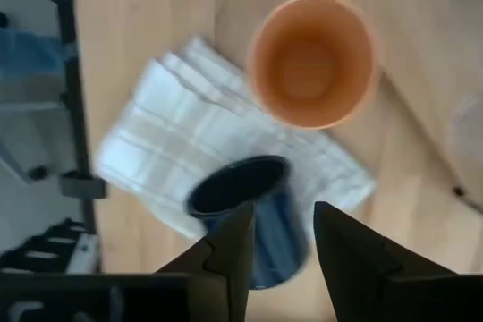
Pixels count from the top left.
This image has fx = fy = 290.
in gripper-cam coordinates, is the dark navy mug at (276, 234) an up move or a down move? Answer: down
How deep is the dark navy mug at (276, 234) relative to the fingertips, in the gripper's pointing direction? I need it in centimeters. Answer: 10.4
